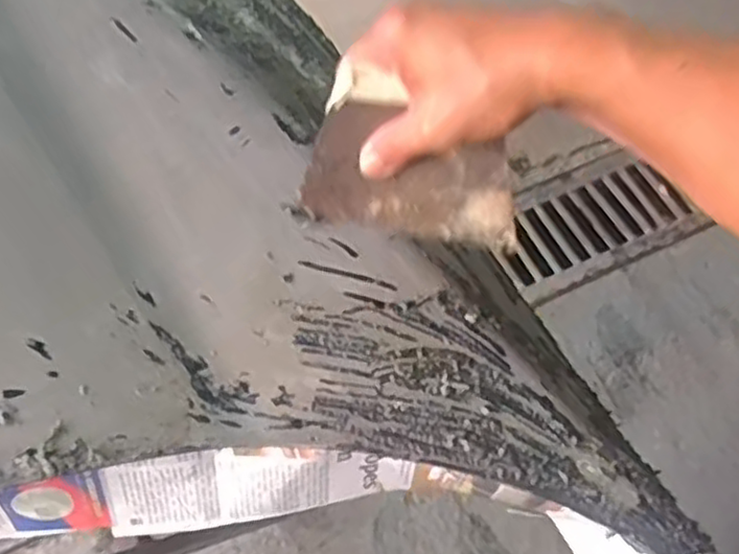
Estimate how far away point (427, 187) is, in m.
0.435
